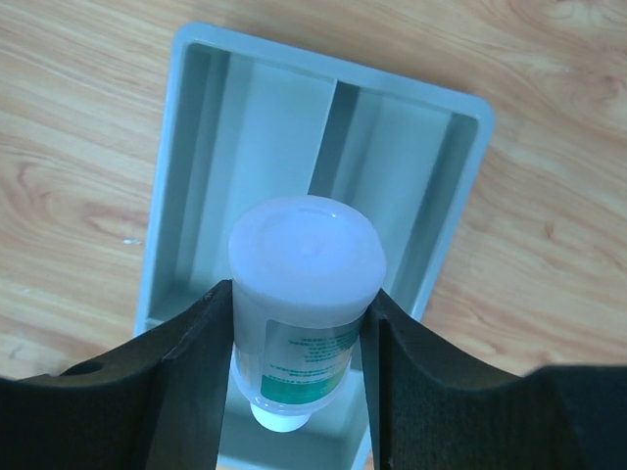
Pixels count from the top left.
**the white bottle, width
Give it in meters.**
0.039 m.

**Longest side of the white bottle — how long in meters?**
0.072 m.

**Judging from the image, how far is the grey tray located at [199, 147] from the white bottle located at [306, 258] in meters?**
0.135 m.

